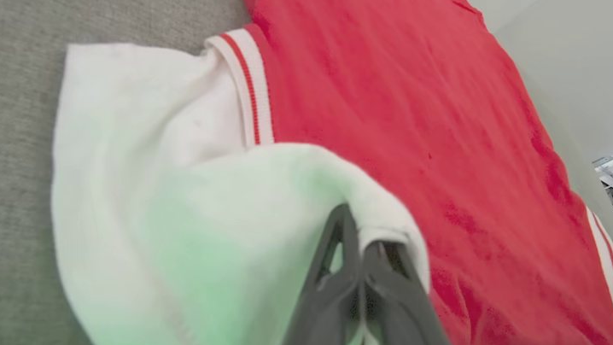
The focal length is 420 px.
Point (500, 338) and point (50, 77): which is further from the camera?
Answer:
point (500, 338)
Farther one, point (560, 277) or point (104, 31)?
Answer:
point (560, 277)
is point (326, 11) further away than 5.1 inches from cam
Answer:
Yes.
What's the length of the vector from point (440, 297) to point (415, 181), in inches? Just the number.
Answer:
2.3
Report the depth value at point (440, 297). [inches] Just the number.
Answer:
7.5
